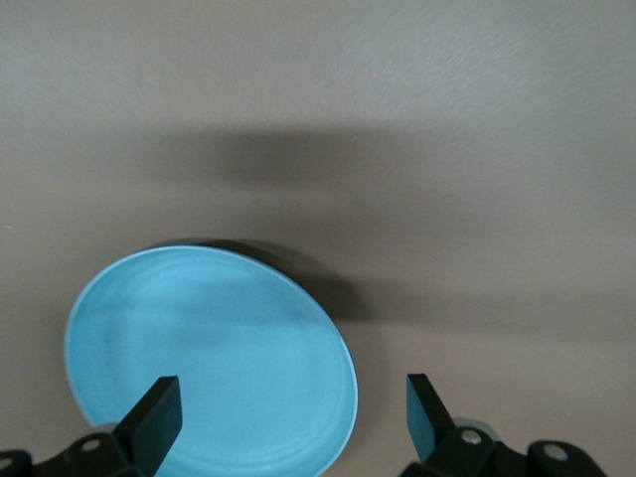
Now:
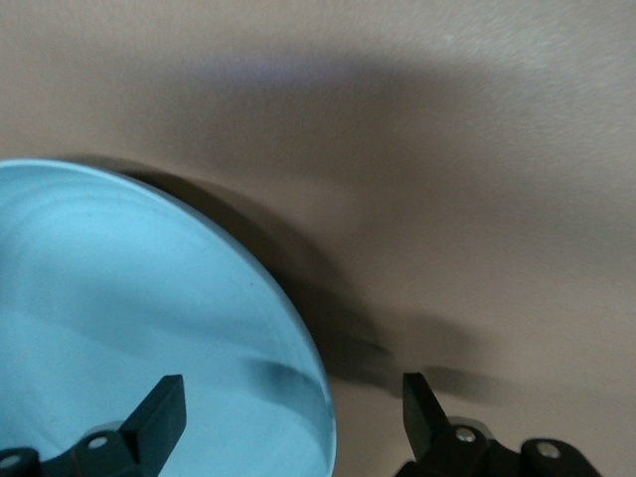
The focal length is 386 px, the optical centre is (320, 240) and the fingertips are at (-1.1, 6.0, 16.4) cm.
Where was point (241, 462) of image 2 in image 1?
[303, 420]
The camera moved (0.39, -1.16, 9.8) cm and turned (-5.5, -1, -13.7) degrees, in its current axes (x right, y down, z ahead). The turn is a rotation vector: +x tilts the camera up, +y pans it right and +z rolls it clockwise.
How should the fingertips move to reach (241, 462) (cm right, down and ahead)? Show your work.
Match in image 1: (303, 420)
Lens distortion: small
Corrected for the turn = (303, 420) rotated by (5.5, 1, 13.7) degrees = (274, 369)
Shift in y = 369 - 462 = -93 px
Pixels from centre = 369 - 240 = 129 px
Depth = (focal length * move down - pixels from centre * move ahead) / shift = (386 * (-1.16) - 129 * 9.8) / (-93) = (-447.76 - 1264.2) / (-93) = -1711.96 / (-93) = 18.4 cm
Right of the camera = (x - centre x) * depth / focal length = (241 - 320) * 18.4 / 386 = -3.8 cm
Down from the camera = (y - centre y) * depth / focal length = (462 - 240) * 18.4 / 386 = 10.6 cm
Offset = (right, down, depth) - fingertips = (-3.8, 10.6, 18.4) - (-1.1, 6.0, 16.4) = (-2.7, 4.6, 2.0) cm
If I closed now, would that point be between the fingertips? no
